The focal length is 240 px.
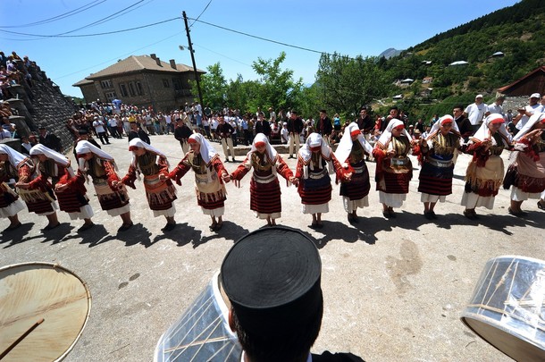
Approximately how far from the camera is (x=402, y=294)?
310 centimetres

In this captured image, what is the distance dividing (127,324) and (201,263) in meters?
1.26

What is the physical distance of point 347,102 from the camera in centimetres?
3462

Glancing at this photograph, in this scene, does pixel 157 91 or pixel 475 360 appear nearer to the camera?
pixel 475 360

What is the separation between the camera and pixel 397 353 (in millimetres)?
2414

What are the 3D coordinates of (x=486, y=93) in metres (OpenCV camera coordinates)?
(42.06, -17.21, 47.56)

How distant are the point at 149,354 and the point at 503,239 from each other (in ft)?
17.9

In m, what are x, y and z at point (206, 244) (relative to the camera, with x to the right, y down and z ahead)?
(-1.24, 1.20, 4.58)

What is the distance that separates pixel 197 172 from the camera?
4.63 metres

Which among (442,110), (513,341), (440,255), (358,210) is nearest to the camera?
(513,341)

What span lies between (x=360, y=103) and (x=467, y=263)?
34.3 meters

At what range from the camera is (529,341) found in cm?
109

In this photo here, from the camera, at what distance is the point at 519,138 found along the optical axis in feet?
14.2

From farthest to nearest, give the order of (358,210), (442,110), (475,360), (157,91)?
1. (442,110)
2. (157,91)
3. (358,210)
4. (475,360)

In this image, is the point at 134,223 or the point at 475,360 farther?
the point at 134,223

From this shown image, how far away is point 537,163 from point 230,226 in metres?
5.89

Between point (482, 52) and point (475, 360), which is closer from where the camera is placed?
point (475, 360)

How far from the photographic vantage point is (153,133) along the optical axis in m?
20.4

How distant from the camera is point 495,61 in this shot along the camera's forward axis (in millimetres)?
54969

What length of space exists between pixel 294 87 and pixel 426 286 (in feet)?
96.2

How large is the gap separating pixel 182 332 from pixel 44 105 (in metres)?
20.9

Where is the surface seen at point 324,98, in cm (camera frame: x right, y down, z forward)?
(782, -1230, 3622)

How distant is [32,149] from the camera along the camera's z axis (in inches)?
190
